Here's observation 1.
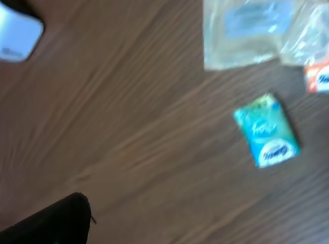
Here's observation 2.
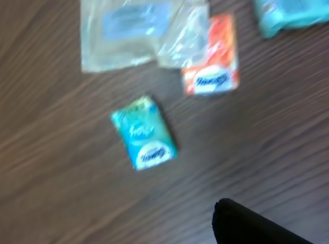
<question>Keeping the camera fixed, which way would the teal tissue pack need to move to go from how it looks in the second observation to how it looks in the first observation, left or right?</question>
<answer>Right</answer>
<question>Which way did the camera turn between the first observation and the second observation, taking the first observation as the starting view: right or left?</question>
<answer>Right</answer>
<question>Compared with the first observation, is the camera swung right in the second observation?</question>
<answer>Yes</answer>
